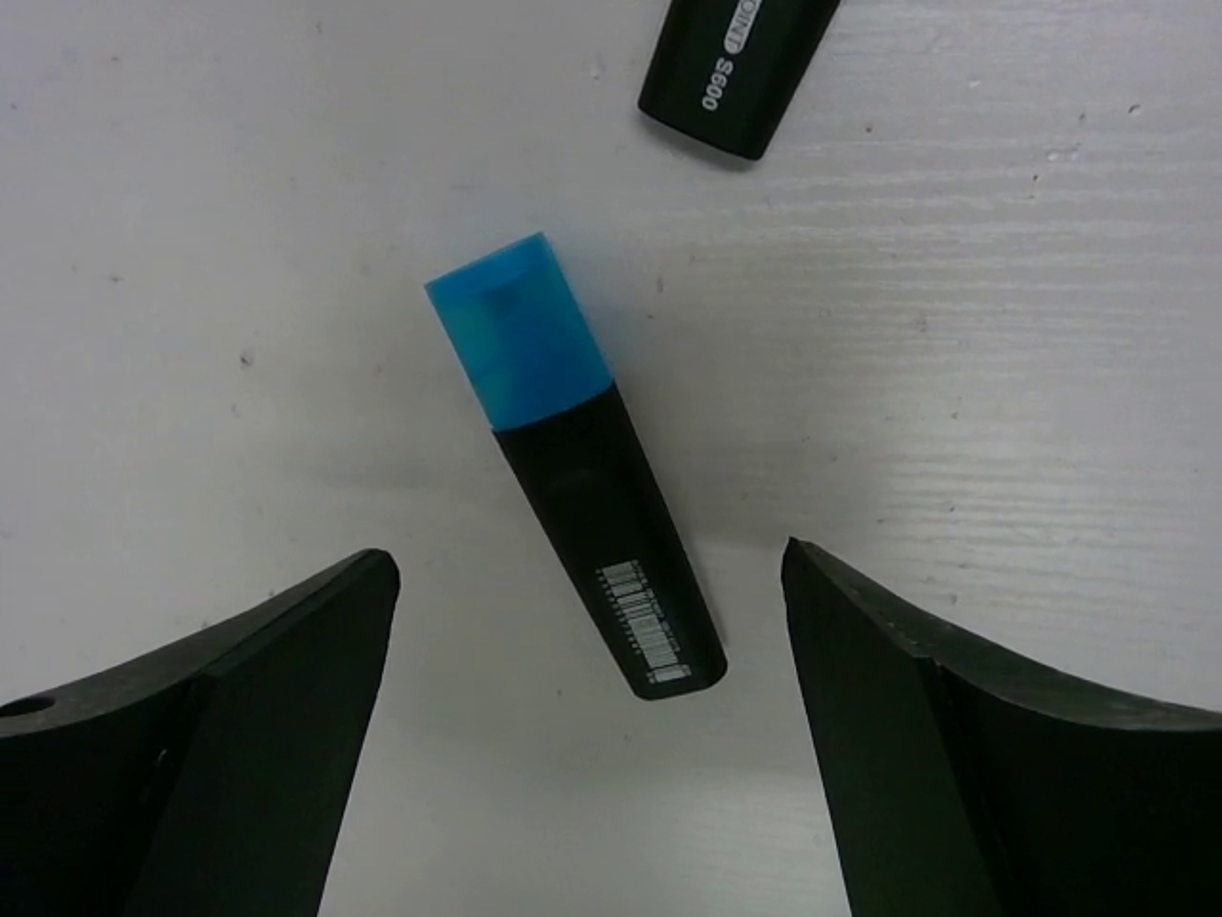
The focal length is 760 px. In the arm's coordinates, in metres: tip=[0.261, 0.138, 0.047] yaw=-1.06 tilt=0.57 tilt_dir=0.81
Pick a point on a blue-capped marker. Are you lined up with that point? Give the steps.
Blue-capped marker: at (506, 306)
Going straight down, the gripper lands at: (596, 543)
Gap right in the image: about -0.015 m
Gap up in the image: about 0.049 m
Image right, in the arm's axes = (cos(yaw), sin(yaw)) = (cos(-1.06), sin(-1.06)) = (0.489, -0.872)
Image up, in the arm's axes = (-sin(yaw), cos(yaw)) = (0.872, 0.489)
Move = gap right * image right + gap up * image up = -0.015 * (0.489, -0.872) + 0.049 * (0.872, 0.489) = (0.035, 0.037) m
Goal = tip + move = (0.261, 0.138) + (0.035, 0.037) = (0.296, 0.175) m
Distance to move = sqrt(0.035^2 + 0.037^2) = 0.051 m
Lined up (within 0.02 m)? 0.051 >= 0.02, so no
